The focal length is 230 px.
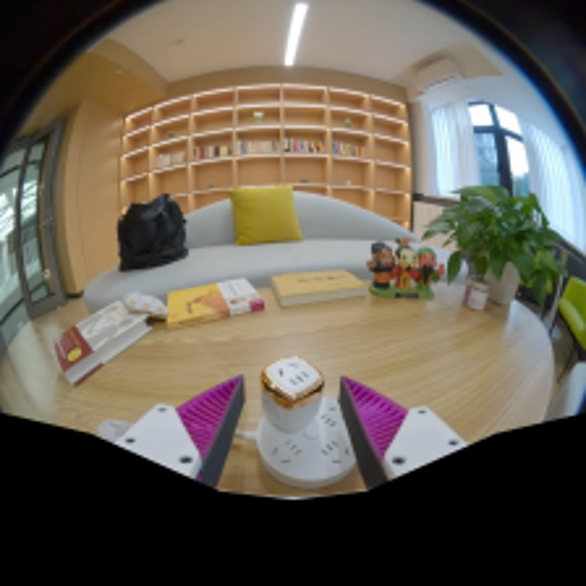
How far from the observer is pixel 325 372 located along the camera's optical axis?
299mm

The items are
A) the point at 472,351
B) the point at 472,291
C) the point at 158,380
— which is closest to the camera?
the point at 158,380

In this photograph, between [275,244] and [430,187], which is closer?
[275,244]

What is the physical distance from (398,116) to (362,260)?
9.629 feet

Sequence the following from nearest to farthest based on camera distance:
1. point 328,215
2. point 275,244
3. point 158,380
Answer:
point 158,380 → point 275,244 → point 328,215

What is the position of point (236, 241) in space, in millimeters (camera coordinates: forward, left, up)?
(1293, 331, 294)

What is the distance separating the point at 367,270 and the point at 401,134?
9.250 feet

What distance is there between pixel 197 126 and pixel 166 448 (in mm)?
3197

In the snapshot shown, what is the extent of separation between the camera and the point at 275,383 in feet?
0.542

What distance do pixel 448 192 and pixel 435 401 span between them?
10.576 feet

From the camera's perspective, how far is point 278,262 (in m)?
0.924

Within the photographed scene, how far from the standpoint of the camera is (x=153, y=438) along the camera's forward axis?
67 mm

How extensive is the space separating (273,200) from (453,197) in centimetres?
240.1

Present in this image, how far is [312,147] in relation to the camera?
7.965ft

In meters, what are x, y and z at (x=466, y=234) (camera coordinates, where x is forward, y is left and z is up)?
(0.380, -0.380, 0.127)

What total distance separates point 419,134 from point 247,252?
3078 millimetres

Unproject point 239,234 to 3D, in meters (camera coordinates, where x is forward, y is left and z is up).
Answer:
(1.268, 0.311, 0.334)

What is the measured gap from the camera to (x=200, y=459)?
64 millimetres

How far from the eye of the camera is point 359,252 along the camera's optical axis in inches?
42.68

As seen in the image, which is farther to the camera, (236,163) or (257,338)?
(236,163)

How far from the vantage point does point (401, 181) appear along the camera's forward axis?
2.694 meters

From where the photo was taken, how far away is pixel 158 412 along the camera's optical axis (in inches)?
3.43

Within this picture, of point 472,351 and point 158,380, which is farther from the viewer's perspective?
point 472,351
